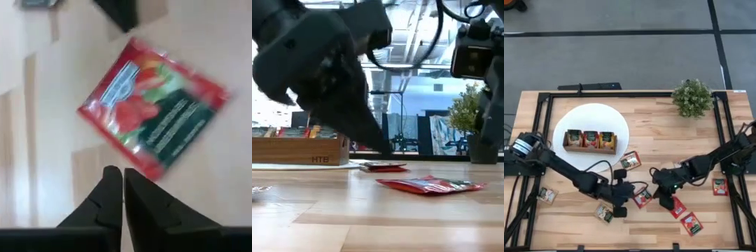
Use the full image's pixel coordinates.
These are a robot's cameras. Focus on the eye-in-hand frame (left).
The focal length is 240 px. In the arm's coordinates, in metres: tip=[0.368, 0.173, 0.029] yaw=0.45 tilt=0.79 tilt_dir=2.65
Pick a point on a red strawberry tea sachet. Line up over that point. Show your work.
Red strawberry tea sachet: at (153, 108)
Going straight down, the gripper lands at: (151, 180)
Offset right in the image ≈ 0.005 m
Offset up in the image ≈ 0.044 m
Image right, in the arm's axes = (cos(yaw), sin(yaw)) = (cos(0.45), sin(0.45)) = (0.900, 0.435)
Image up, in the arm's axes = (-sin(yaw), cos(yaw)) = (-0.435, 0.900)
Move = offset right × image right + offset up × image up = 0.005 × (0.900, 0.435) + 0.044 × (-0.435, 0.900) = (-0.015, 0.042) m
Target = tip + move = (0.368, 0.173) + (-0.015, 0.042) = (0.353, 0.215) m
Length of the move = √((-0.015)² + 0.042²) = 0.045 m
Lined up already (within 0.02 m)? 0.045 ≥ 0.02, so no
